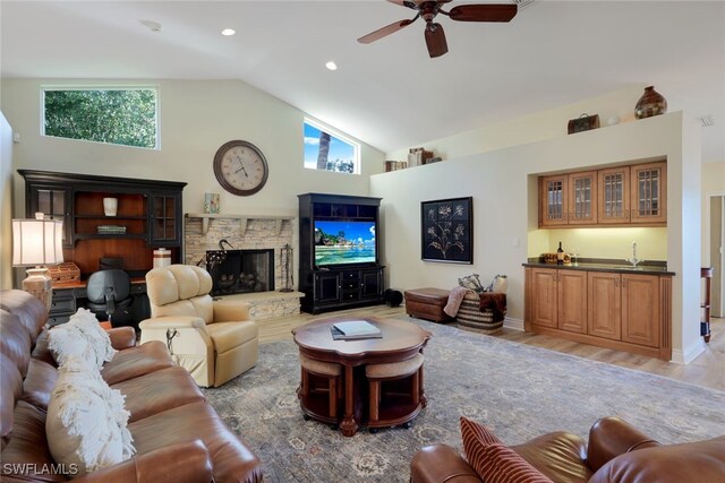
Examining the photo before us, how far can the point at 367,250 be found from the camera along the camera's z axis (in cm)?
688

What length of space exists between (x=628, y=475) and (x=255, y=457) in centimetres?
122

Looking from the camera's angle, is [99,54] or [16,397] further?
[99,54]

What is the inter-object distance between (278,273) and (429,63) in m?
4.04

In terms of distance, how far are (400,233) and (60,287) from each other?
503 centimetres

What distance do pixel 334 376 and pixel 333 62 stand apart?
13.5ft

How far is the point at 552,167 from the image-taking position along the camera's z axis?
15.1 feet

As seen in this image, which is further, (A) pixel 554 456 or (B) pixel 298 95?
(B) pixel 298 95

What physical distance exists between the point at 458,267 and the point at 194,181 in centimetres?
436

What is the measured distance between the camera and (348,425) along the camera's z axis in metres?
2.32

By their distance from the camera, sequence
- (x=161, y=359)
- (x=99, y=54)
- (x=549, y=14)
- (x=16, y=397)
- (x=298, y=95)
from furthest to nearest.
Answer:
1. (x=298, y=95)
2. (x=99, y=54)
3. (x=549, y=14)
4. (x=161, y=359)
5. (x=16, y=397)

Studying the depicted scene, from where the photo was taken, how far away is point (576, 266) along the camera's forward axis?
441 cm

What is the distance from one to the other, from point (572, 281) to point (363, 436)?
134 inches

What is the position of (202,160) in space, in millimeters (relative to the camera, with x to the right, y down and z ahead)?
(-2480, -1262, 5527)

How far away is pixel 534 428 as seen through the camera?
2383 mm

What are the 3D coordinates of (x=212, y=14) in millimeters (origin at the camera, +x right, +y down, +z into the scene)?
(-1539, -2334, 3662)

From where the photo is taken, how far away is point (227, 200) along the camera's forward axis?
5.76m

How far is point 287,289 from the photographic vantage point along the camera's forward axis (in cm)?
626

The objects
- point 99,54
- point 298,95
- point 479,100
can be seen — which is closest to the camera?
point 99,54

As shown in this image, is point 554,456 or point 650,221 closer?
point 554,456

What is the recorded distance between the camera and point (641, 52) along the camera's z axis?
143 inches

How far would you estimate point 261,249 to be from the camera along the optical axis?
6.14m

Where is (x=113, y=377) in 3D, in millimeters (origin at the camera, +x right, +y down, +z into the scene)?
(-1498, 819, 2152)
